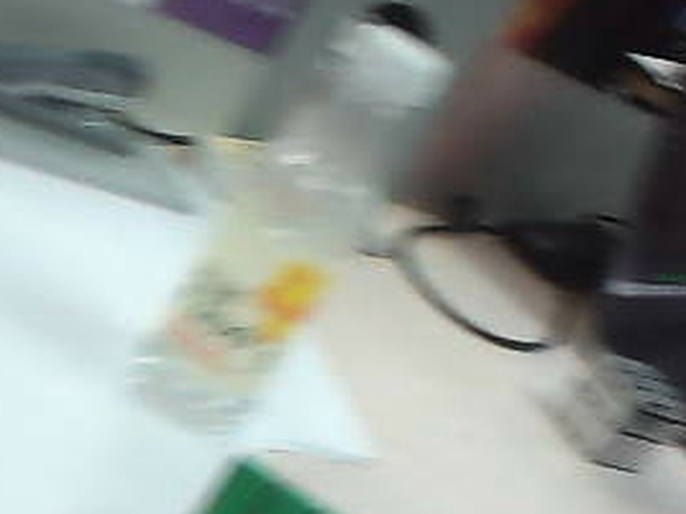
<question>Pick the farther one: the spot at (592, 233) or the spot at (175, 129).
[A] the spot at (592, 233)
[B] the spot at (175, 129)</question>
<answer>[A] the spot at (592, 233)</answer>
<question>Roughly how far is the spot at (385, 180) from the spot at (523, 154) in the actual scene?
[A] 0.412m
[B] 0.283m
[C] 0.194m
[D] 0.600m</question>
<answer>[D] 0.600m</answer>
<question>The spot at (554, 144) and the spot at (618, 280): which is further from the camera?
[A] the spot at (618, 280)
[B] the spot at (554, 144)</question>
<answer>[B] the spot at (554, 144)</answer>
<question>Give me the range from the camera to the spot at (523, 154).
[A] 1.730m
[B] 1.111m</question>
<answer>[B] 1.111m</answer>
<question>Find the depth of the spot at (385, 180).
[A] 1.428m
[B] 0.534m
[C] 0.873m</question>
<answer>[B] 0.534m</answer>
